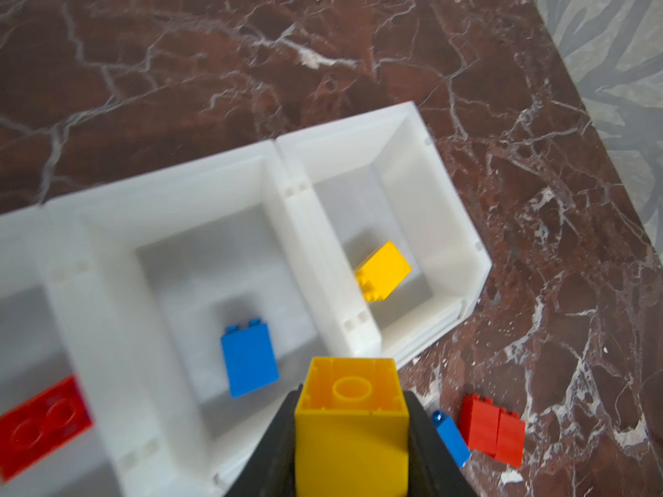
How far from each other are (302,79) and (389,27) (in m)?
0.149

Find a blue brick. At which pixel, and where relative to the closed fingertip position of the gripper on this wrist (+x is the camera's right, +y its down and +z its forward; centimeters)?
[248, 357], offset (-6.3, 2.0, 10.0)

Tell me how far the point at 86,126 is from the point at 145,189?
0.131 metres

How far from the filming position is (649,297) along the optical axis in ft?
1.221

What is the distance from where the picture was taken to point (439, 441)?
0.068 meters

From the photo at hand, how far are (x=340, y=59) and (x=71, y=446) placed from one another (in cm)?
38.3

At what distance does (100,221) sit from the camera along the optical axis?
0.162m

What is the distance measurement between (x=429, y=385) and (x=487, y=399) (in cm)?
6.0

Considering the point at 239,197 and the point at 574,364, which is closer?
the point at 239,197

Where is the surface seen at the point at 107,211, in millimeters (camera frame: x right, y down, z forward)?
(-119, -18, 158)

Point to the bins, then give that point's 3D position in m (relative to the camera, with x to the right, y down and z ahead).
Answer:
[171,179], at (-0.090, -0.037, 0.164)

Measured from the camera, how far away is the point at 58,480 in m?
0.185

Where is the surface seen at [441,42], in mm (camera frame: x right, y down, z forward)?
(148, -260, 364)

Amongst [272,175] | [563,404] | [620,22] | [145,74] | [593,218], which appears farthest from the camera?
[620,22]

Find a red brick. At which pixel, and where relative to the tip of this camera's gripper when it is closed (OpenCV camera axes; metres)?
(33, 426), offset (-0.177, 0.045, 0.077)

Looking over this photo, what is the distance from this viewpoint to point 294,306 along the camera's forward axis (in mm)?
242

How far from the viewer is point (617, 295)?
35.5 cm

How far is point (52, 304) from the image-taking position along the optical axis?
0.141 m

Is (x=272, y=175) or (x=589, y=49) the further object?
(x=589, y=49)

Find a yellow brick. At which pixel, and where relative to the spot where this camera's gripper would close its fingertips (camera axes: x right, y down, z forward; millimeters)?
(352,443), offset (-1, 2, -15)

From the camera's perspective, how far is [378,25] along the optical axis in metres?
0.340
